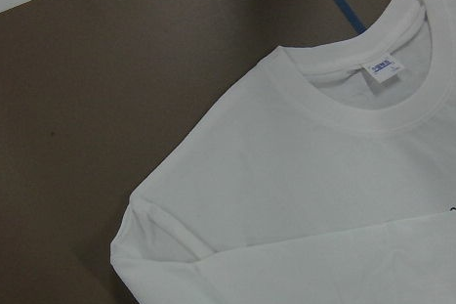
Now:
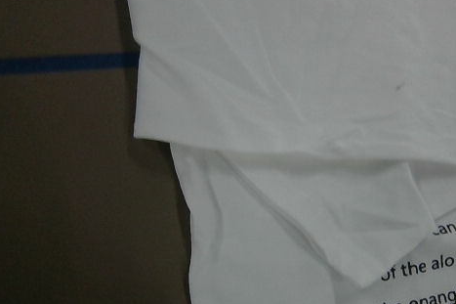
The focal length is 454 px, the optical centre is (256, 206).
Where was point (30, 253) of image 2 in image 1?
out of view
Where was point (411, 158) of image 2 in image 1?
out of view
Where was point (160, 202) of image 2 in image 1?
out of view
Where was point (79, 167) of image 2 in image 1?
out of view
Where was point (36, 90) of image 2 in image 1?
out of view
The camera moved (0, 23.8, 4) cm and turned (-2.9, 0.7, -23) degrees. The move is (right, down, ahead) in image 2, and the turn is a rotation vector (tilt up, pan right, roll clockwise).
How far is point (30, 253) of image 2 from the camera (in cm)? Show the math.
Same point in image 1: out of view, so can't triangulate
Depth ≈ 24.1 cm
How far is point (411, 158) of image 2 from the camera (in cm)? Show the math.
Same point in image 1: out of view, so can't triangulate
Depth ≈ 29.4 cm
